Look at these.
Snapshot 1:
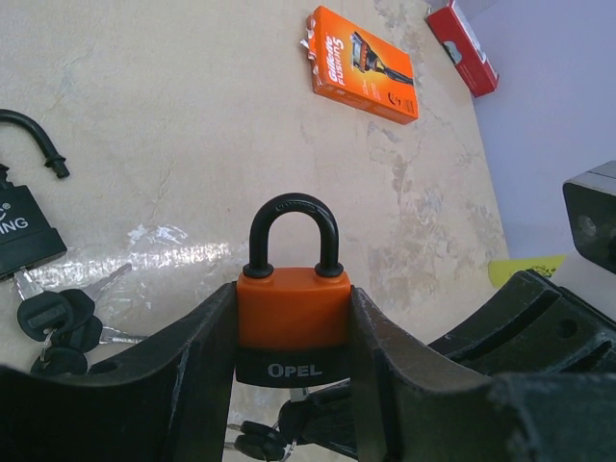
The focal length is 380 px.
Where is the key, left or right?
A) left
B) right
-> A
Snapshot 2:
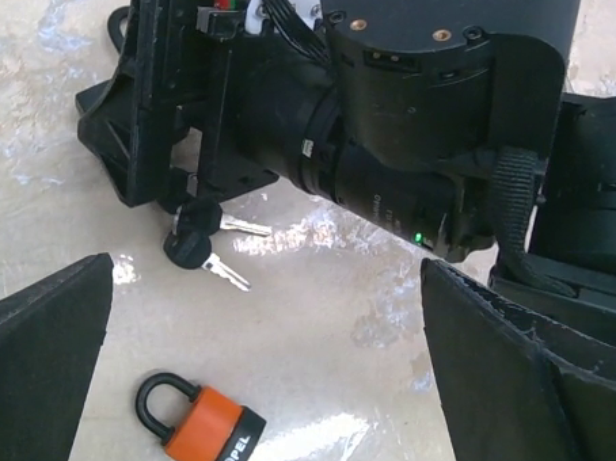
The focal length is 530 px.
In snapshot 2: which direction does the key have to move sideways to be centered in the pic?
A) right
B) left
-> A
